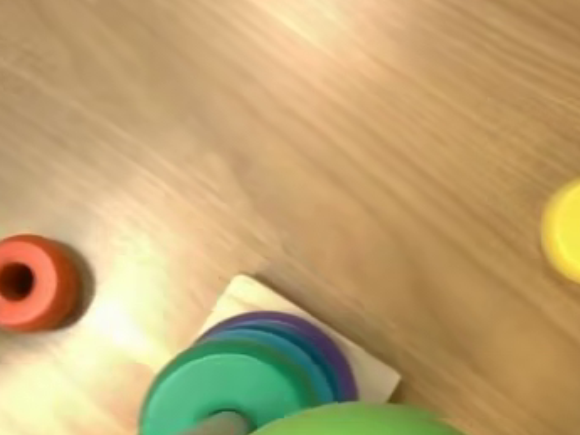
What is the depth value of the point at (x=63, y=336)?
Options: 61.2 cm | 30.9 cm
=> 30.9 cm
What's the z-distance of the point at (x=478, y=10) from the camera?
Options: 31.0 cm | 21.0 cm
=> 31.0 cm
Not the pixel distance, the real one: how far is the point at (x=63, y=336) from the point at (x=158, y=288)?
Options: 19.0 cm | 5.0 cm | 9.8 cm
=> 5.0 cm
Estimate depth: the point at (x=217, y=88).
Options: 31.9 cm | 48.9 cm
=> 31.9 cm
